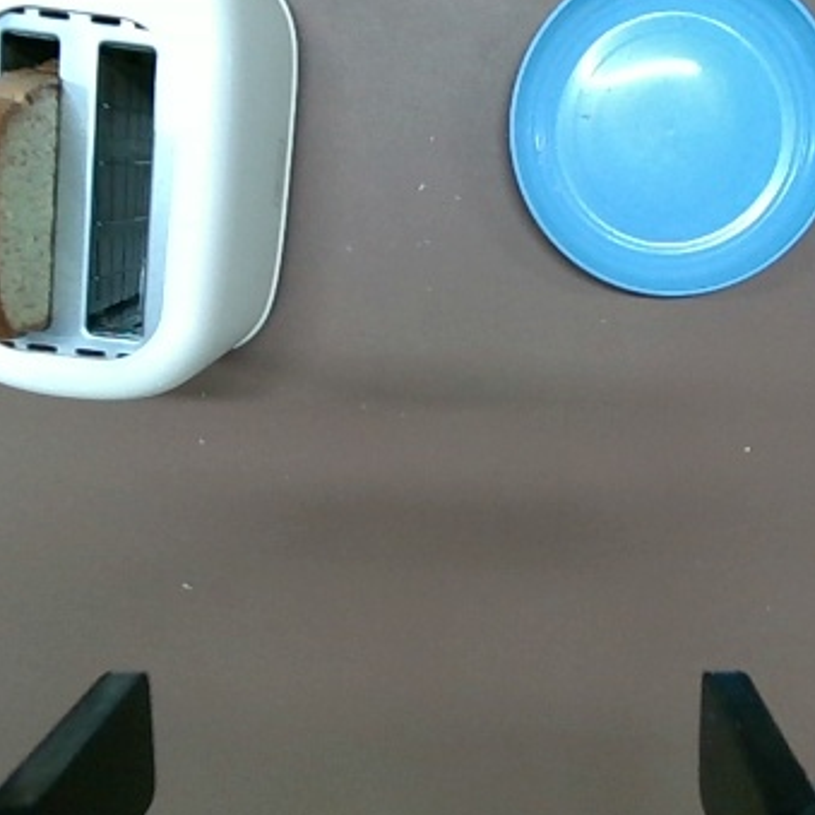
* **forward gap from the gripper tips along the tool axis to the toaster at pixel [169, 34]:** 0.248 m.
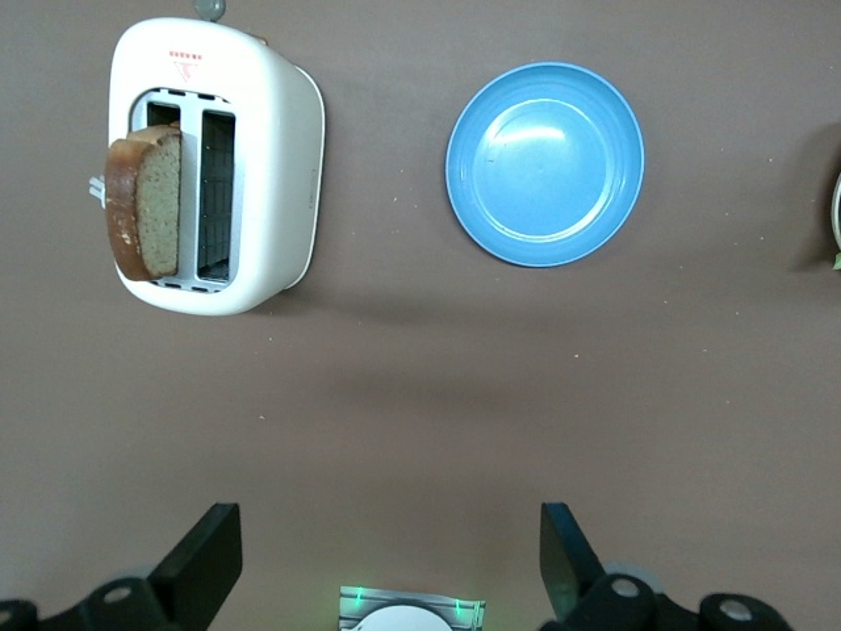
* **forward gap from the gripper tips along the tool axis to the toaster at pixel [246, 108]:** 0.228 m.
